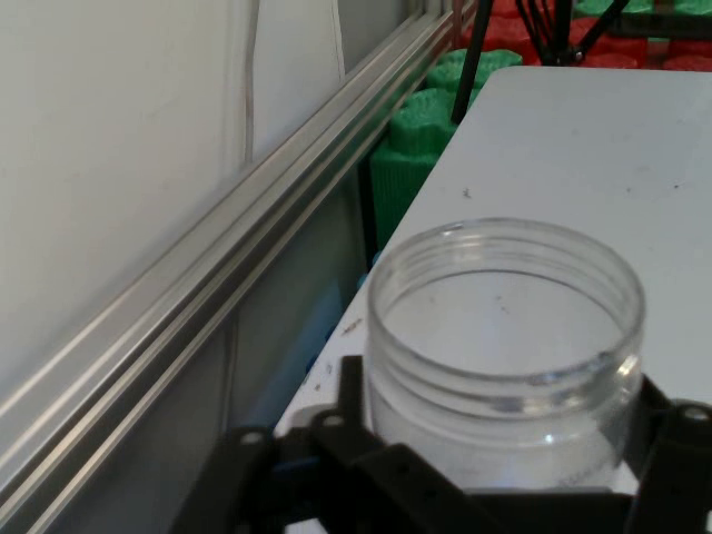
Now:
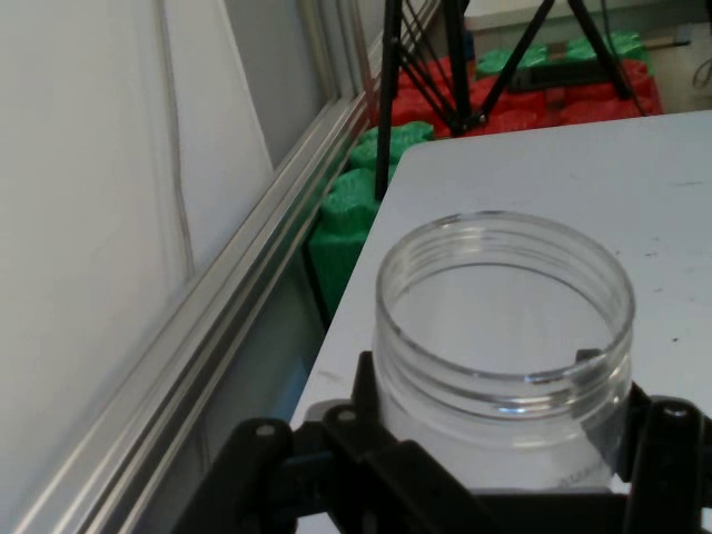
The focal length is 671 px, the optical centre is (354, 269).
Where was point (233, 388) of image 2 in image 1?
[268, 292]
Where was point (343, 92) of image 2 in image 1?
[428, 9]
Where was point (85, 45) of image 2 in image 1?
out of view
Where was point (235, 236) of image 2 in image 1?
[298, 130]
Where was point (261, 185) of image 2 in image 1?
[331, 87]
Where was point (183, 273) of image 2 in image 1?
[239, 157]
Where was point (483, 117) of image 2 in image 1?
[580, 54]
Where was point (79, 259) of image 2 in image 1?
[139, 112]
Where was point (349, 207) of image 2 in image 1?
[421, 125]
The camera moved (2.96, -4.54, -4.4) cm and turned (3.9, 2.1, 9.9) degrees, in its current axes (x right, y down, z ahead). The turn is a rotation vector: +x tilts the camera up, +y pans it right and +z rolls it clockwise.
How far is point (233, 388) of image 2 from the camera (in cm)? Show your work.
Match in image 1: (268, 292)
Lens distortion: small
Corrected for the turn = (268, 292) rotated by (-3.9, -2.1, -9.9) degrees = (252, 355)
Shift in y = 355 - 388 = -33 px
Pixels from centre = 355 - 269 = 86 px
Depth = (focal length * move down - pixels from centre * move ahead) / shift = (671 * (-4.54) - 86 * (-4.4)) / (-33) = (-3046.34 - (-378.4)) / (-33) = -2667.94 / (-33) = 80.8 cm
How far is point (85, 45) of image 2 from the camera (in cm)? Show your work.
Match in image 1: out of view, so can't triangulate
Depth by eye: about 58.0 cm
